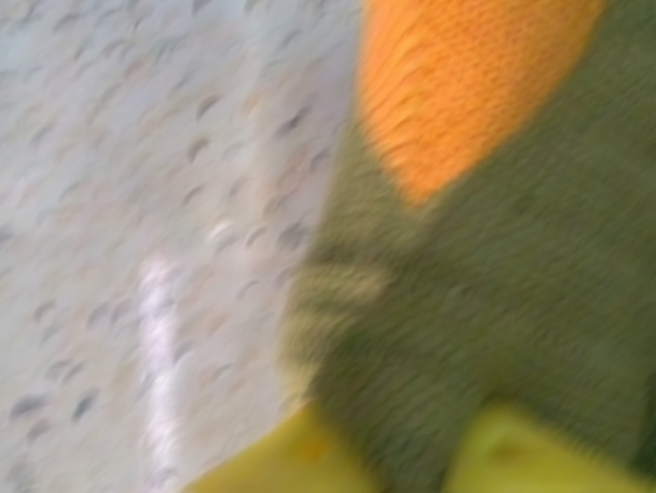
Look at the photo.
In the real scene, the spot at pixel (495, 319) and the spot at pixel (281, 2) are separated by 8.3 centimeters, point to point.
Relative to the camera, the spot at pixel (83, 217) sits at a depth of 14.6 centimeters.
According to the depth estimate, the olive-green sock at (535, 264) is 9.2 centimeters from the camera.
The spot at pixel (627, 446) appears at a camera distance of 10.1 centimeters.
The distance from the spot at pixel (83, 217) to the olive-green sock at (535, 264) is 8.8 centimeters.
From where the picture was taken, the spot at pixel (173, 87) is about 14.7 centimeters away.
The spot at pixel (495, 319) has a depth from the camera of 9.0 centimeters.
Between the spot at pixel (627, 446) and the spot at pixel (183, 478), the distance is 7.0 centimeters.
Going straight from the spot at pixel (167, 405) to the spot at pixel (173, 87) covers 5.8 centimeters.
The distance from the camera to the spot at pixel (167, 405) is 13.3 centimeters.
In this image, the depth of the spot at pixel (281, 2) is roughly 14.6 centimeters.
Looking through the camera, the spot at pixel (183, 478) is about 13.0 centimeters away.
